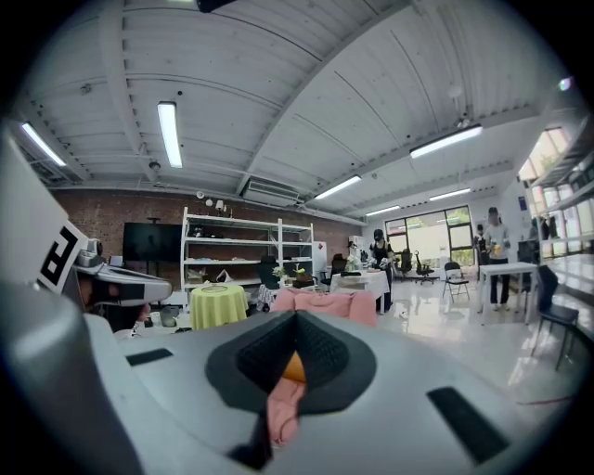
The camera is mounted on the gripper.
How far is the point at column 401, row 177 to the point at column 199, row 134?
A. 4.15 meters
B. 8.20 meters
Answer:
A. 4.15 meters
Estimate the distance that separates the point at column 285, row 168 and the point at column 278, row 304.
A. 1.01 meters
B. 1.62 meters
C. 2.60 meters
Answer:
C. 2.60 meters
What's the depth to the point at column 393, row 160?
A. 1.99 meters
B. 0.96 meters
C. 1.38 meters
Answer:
A. 1.99 meters
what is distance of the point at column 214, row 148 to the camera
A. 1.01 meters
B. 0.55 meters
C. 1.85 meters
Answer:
C. 1.85 meters
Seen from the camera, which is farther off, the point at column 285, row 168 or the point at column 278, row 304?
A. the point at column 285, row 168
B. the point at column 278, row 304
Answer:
A. the point at column 285, row 168
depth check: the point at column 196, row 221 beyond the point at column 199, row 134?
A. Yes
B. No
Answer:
A. Yes
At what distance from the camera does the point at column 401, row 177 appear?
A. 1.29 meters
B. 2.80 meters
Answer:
B. 2.80 meters
